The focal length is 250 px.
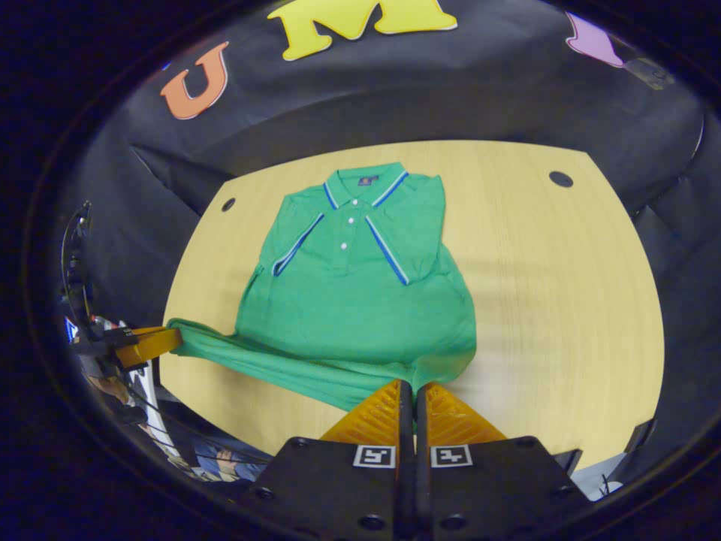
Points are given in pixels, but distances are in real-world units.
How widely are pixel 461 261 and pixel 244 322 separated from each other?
1.244ft

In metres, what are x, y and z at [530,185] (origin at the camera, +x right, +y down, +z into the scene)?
(0.318, -0.196, 0.354)

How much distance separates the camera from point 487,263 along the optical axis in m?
0.313

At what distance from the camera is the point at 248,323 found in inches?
15.08

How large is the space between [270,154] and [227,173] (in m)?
0.226

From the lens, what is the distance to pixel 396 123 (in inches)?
18.43

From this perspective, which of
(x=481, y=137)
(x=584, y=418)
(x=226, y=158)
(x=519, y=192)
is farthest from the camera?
(x=226, y=158)

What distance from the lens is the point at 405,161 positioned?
48.6 centimetres

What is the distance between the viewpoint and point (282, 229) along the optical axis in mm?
477

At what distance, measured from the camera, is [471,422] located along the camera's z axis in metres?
0.078

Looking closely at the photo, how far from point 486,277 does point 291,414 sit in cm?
37.1

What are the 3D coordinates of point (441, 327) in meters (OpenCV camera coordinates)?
(0.104, 0.084, 0.294)

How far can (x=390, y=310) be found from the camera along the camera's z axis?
12.91 inches

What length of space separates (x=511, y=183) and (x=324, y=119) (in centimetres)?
46.5

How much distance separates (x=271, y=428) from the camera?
28.7cm

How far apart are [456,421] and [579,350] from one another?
0.278 metres

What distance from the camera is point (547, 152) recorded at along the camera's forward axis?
382 mm

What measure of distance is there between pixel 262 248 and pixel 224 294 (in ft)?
0.451

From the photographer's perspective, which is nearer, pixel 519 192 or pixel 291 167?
pixel 519 192

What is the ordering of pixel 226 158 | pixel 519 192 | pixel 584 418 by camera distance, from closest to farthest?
pixel 584 418, pixel 519 192, pixel 226 158

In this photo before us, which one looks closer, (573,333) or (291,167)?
(573,333)

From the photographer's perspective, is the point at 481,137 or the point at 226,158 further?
the point at 226,158

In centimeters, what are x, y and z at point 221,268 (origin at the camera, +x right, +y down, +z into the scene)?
(-32.9, -0.8, 49.5)
